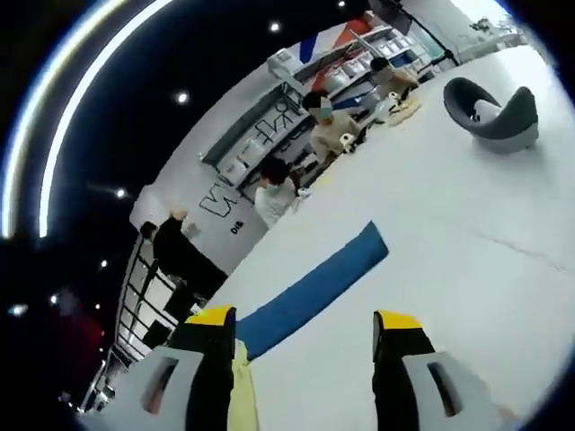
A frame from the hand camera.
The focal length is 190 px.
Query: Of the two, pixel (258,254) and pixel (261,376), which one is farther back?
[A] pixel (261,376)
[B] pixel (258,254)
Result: [B] pixel (258,254)
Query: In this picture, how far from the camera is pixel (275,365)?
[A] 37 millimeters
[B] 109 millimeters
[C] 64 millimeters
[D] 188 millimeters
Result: [D] 188 millimeters
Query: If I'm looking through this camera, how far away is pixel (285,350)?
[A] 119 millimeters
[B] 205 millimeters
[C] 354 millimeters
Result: [B] 205 millimeters
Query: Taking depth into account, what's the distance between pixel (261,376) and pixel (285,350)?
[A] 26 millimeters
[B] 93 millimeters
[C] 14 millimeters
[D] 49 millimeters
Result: [D] 49 millimeters
